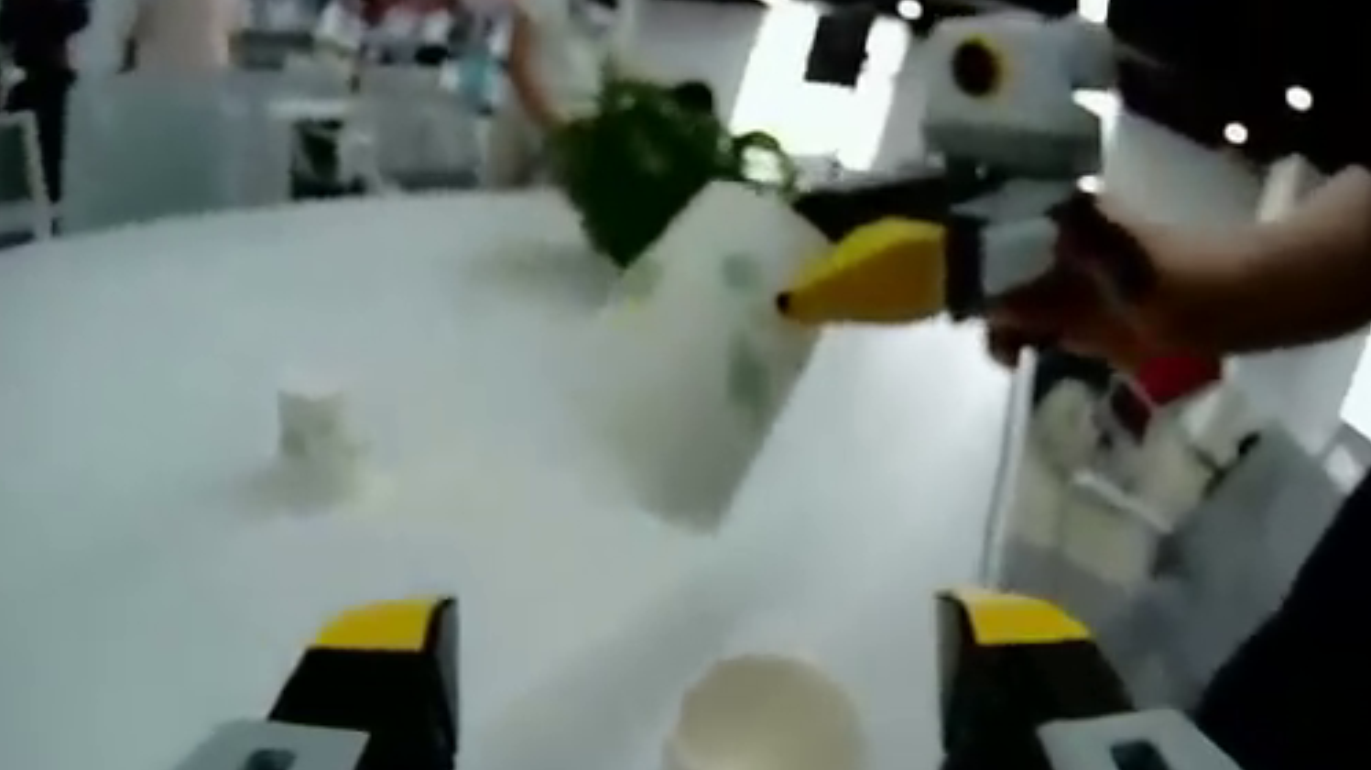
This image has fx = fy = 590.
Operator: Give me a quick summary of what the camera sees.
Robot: A blurry view over a white table with a few pale objects and some greenery on it, a yellow-tipped gripper at the bottom, and a person's arm holding a similar device on the right.
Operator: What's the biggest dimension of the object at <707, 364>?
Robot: Looks like 83 mm.
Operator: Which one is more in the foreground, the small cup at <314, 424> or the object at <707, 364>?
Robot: It looks like the object at <707, 364> is nearer.
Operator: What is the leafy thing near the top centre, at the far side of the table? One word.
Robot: Plant
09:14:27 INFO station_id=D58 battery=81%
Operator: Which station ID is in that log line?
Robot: D58
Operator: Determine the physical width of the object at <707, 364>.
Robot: I'd say 55 mm.
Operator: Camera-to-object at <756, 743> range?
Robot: That's 173 mm.
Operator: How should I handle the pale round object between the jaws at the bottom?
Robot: Close the jaws slowly and evenly around it, using light force in case it's flimsy.
